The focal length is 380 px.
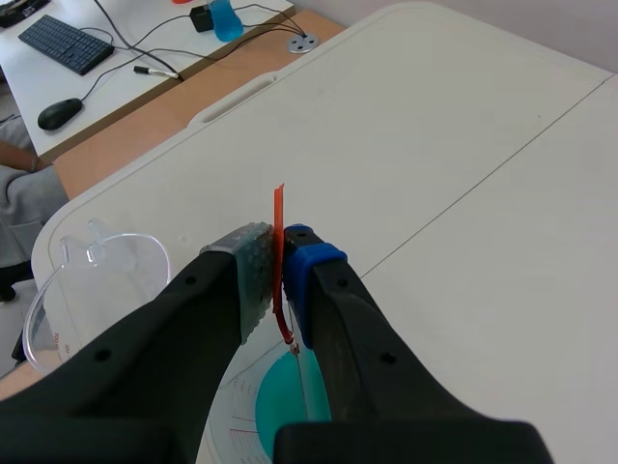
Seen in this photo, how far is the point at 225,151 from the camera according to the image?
1.297 feet

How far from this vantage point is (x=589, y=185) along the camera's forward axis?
0.976 feet

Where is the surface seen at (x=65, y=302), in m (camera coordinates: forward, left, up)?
(0.328, 0.220, -0.064)

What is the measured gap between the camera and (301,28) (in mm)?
877

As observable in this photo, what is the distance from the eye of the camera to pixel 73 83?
3.017 feet

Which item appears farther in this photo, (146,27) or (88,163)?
(146,27)

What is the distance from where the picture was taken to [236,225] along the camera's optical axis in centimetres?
34.3

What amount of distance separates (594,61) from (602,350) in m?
0.425

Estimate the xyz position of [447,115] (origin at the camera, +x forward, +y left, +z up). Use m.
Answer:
(0.365, -0.129, 0.111)

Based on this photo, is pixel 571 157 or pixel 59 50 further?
pixel 59 50

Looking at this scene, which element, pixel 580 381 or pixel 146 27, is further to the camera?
pixel 146 27

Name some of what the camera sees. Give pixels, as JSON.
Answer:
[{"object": "thin orange handle", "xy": [278, 207]}]

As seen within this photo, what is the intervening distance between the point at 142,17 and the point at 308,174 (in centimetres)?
98.7

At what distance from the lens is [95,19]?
1.082 meters

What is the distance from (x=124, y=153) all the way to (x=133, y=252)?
497mm

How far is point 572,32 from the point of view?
0.484 m

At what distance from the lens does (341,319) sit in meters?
0.076

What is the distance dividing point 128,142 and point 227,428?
689 millimetres
